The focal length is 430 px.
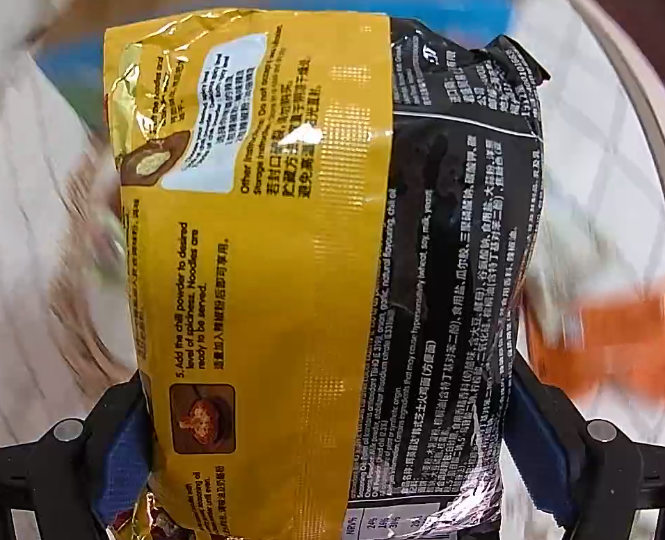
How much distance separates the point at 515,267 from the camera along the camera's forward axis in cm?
7.8

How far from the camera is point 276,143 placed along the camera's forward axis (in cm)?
7.0

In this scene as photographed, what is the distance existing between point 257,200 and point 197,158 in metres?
0.01

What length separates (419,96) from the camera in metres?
0.07

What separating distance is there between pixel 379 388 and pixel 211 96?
62mm

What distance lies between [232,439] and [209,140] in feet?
0.18

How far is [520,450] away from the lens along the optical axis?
8.5cm

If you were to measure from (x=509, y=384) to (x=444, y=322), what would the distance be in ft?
0.09

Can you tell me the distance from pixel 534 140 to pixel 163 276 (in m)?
0.07

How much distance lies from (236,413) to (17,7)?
1.29m

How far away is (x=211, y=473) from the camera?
0.08 metres

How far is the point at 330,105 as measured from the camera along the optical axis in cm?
7.0

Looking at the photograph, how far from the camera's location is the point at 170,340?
7.5cm

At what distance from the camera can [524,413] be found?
0.09 m

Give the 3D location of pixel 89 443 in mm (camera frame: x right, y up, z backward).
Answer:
(-46, -35, -70)

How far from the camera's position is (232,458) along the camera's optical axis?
8.2cm

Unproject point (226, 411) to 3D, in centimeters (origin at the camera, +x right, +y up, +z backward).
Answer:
(-2.0, -2.7, -7.9)

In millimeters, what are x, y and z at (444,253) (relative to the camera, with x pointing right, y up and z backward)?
(19, 3, -74)
